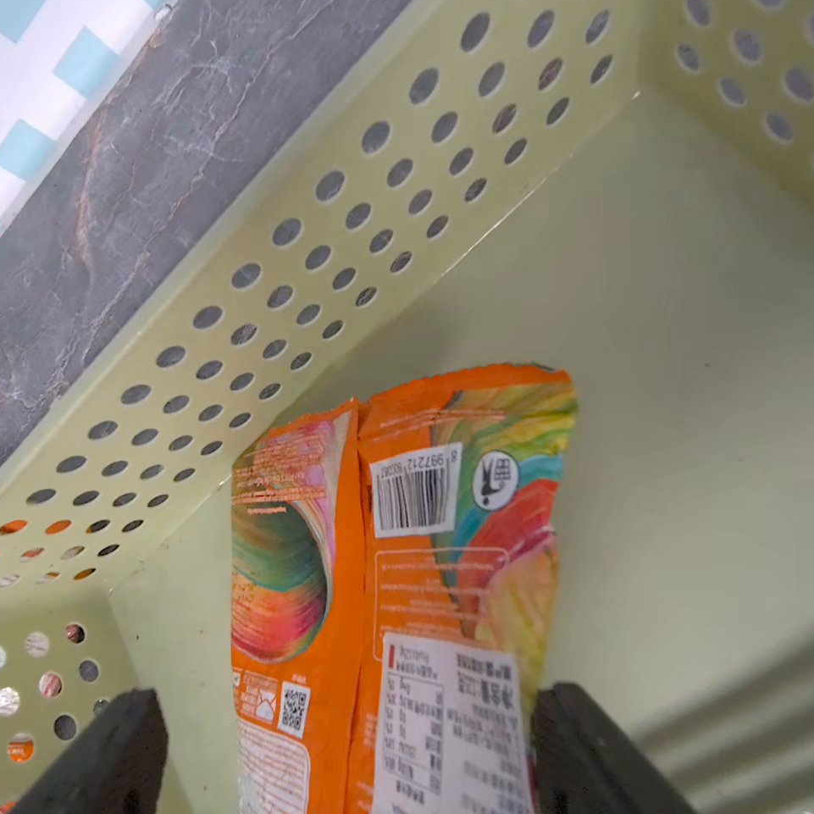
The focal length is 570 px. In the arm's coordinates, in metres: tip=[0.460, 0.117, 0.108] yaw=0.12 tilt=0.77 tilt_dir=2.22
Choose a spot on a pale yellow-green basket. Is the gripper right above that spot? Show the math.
Pale yellow-green basket: pixel (633, 171)
Spot straight below the gripper: (407, 697)
Gap right in the picture ≈ 0.052 m
Gap up in the picture ≈ 0.134 m
Picture right, in the arm's axes = (cos(yaw), sin(yaw)) = (cos(0.12), sin(0.12)) = (0.993, 0.120)
Picture up, in the arm's axes = (-sin(yaw), cos(yaw)) = (-0.120, 0.993)
Move = gap right × picture right + gap up × picture up = 0.052 × (0.993, 0.120) + 0.134 × (-0.120, 0.993) = (0.036, 0.139) m
New position = tip + move = (0.460, 0.117) + (0.036, 0.139) = (0.496, 0.256) m
Length of the move = √(0.036² + 0.139²) = 0.144 m
Lined up (within 0.02 m)? 0.144 ≥ 0.02, so no
